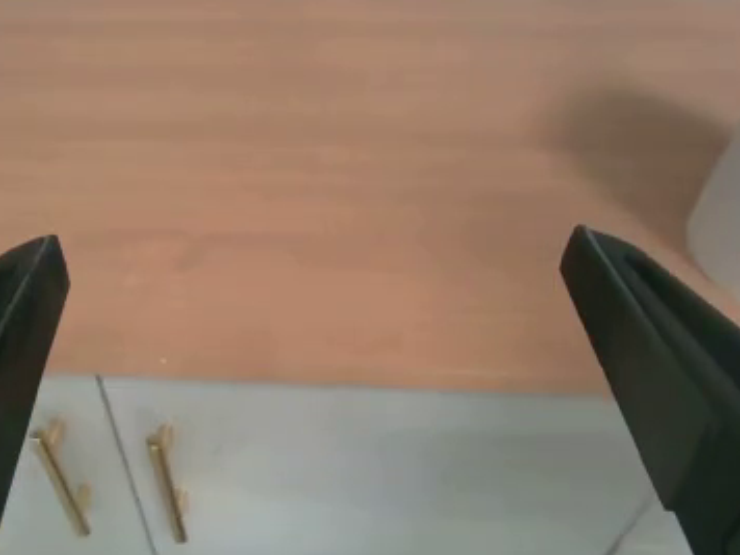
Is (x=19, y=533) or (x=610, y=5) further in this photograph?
(x=610, y=5)

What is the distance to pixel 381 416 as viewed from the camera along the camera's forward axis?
1.339 feet

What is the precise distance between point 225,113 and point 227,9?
0.753 feet

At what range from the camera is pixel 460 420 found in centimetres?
41.7

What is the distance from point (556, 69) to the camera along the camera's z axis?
0.675 meters

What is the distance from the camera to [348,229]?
1.555ft

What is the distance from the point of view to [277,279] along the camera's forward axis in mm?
432

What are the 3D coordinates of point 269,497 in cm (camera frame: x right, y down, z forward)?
(-7.7, 16.5, 49.7)

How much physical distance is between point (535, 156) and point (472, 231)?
11.6 cm

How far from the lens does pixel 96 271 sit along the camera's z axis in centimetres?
42.1

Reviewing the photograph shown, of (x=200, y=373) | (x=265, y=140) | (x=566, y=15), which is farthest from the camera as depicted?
(x=566, y=15)

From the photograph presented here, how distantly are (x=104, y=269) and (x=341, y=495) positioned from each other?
0.239 metres

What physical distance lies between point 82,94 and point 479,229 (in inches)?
14.80

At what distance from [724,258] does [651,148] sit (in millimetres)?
166

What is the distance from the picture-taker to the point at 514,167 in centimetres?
54.4

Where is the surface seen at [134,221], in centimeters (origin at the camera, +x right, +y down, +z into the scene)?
(-16.9, -4.1, 46.0)

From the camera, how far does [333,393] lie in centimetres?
38.4

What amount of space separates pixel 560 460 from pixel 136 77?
0.487 metres

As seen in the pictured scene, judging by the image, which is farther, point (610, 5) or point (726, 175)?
point (610, 5)

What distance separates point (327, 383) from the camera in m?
0.379

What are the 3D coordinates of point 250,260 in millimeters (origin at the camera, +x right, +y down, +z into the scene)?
(-81, -12, 443)

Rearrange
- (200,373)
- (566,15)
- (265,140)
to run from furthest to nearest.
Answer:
(566,15), (265,140), (200,373)

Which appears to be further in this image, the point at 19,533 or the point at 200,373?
the point at 19,533
